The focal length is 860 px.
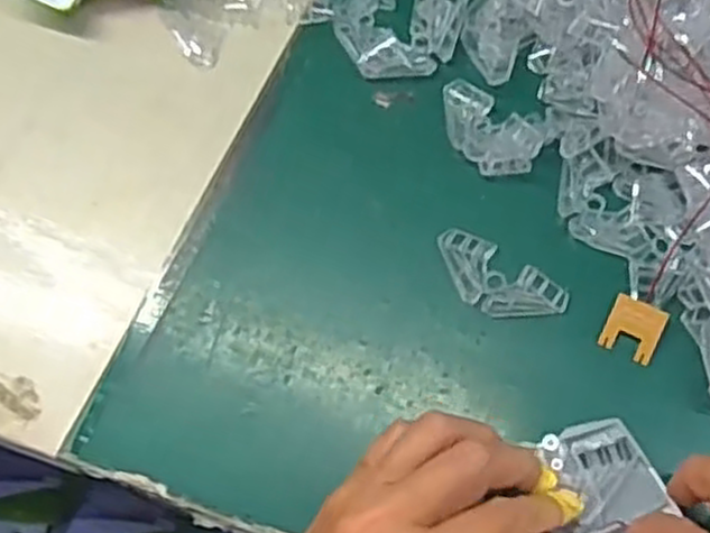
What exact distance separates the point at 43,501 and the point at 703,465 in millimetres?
642

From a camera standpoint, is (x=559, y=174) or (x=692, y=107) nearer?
(x=692, y=107)

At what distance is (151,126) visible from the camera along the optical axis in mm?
463

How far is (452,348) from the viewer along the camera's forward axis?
15.45 inches

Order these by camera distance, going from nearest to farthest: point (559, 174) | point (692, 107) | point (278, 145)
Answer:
point (692, 107), point (559, 174), point (278, 145)

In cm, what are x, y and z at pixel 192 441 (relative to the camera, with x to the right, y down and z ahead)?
(-6.7, 7.7, 40.0)

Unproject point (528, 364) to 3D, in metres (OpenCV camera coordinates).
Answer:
(0.080, 0.044, 0.383)

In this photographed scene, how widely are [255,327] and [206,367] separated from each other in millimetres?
27

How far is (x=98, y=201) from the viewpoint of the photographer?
453mm

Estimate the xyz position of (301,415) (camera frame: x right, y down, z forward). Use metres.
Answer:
(-0.021, 0.066, 0.394)

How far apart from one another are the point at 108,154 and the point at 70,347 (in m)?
0.101

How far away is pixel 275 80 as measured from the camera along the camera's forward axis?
0.462 m

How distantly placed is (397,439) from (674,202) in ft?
0.566

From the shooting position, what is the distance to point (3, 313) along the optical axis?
0.437m

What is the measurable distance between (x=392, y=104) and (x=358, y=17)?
55 mm

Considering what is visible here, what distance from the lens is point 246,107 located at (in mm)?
459

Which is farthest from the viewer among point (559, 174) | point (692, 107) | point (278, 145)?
point (278, 145)

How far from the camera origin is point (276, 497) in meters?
0.383

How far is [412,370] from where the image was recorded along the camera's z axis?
1.288 ft

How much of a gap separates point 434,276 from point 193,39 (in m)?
0.185

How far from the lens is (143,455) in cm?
40.4

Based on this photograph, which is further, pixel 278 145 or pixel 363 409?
pixel 278 145

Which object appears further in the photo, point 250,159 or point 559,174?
point 250,159
